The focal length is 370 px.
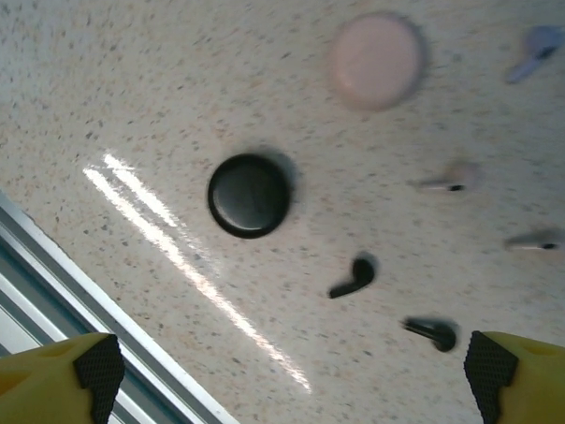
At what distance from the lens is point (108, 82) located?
22.1 centimetres

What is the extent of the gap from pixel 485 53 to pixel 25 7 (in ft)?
0.885

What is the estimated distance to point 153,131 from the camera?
22.3 centimetres

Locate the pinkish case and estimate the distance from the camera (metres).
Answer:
(375, 59), 0.190 metres

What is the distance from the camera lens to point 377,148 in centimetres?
21.5

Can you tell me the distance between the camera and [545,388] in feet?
0.212

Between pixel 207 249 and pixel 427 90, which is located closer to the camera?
pixel 427 90

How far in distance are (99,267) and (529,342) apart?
0.768ft

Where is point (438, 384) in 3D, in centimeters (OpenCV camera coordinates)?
(10.0, 11.1, 23.1)

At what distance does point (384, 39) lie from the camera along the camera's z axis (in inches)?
7.44

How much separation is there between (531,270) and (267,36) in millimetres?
211

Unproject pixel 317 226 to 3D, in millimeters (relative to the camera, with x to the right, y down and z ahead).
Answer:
(21, 9, 224)

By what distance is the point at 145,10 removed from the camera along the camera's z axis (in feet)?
0.703

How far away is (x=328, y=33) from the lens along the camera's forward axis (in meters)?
0.209

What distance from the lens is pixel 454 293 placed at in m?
0.223

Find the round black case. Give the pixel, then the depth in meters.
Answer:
(250, 194), 0.208 meters

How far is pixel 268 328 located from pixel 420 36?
0.645 feet

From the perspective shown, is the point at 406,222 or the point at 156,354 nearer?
the point at 406,222
